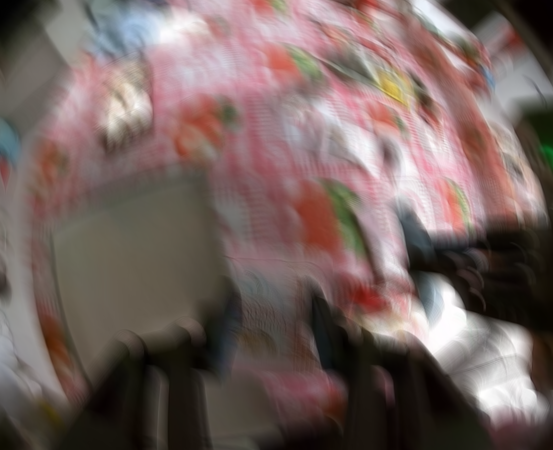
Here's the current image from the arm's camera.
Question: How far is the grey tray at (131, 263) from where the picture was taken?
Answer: about 7.1 inches

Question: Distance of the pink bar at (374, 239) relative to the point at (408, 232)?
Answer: about 3.2 inches

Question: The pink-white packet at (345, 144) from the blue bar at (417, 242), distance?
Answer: about 5.3 inches

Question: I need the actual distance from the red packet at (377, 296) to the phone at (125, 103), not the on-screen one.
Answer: about 15.2 inches

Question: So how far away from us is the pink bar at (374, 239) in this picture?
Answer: about 8.6 inches

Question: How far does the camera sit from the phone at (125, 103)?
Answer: about 7.4 inches

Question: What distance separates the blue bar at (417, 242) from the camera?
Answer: about 5.3 inches

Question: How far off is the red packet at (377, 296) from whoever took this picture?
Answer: about 8.0 inches

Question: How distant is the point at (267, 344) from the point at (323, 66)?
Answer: about 13.9 inches

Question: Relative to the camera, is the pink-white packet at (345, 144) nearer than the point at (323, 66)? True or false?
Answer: true

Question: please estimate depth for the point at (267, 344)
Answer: about 4.0 inches

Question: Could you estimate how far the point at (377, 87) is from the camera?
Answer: about 8.5 inches

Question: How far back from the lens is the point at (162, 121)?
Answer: about 8.0 inches

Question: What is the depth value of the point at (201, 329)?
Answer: about 2.9 inches

